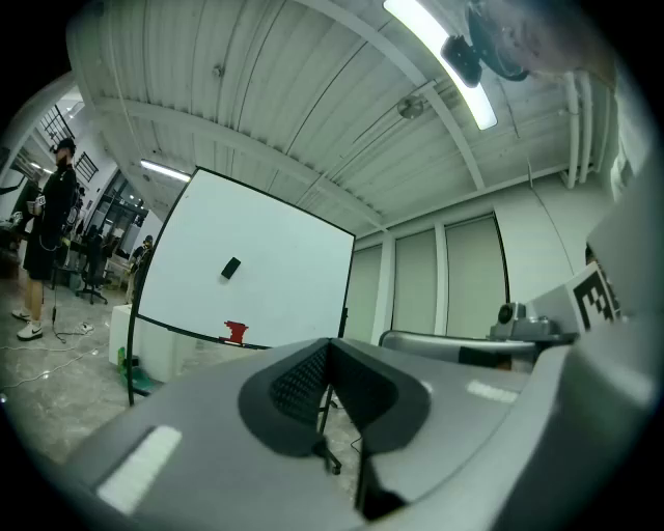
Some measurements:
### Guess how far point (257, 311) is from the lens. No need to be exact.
I'd estimate 721 millimetres.

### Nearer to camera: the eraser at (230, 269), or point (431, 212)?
It's the eraser at (230, 269).

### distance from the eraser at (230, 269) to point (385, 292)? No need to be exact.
Estimated: 2131 millimetres.

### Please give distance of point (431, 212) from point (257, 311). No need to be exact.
2540 millimetres

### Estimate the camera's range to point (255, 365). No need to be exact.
The depth is 69 millimetres.

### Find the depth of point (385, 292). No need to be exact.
2309 millimetres from the camera.

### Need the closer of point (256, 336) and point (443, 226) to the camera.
Point (256, 336) is nearer.

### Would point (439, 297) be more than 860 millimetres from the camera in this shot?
yes

